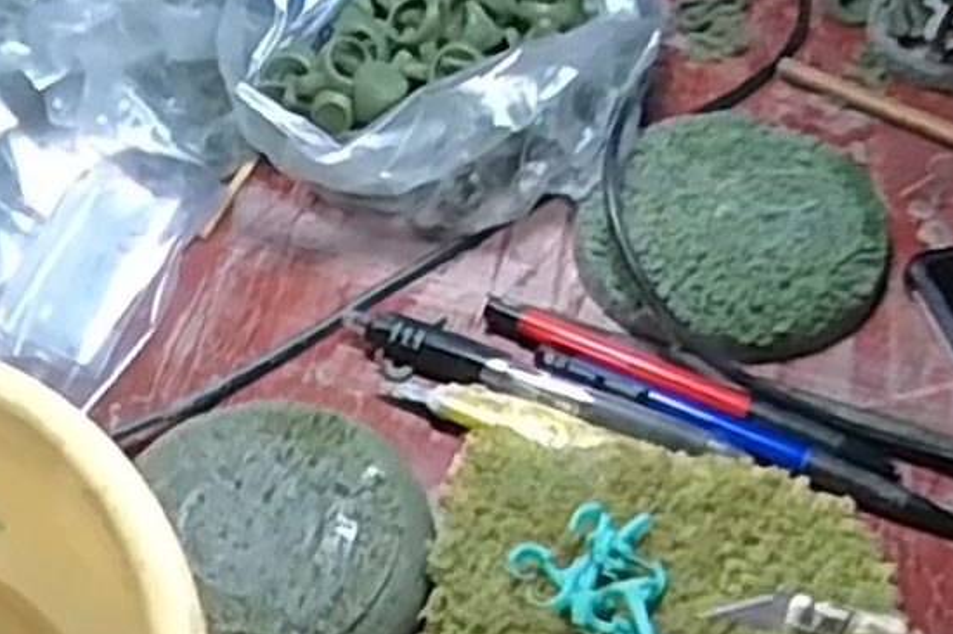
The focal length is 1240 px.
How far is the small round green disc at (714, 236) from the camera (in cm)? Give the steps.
Opposite edges: (574, 240), (892, 240)
Actual span ~ 11.5 cm
Span in pixels = 892 - 574 = 318 px
Depth = focal length * actual span / span in pixels = 1240 * 11.5 / 318 = 44.8 cm
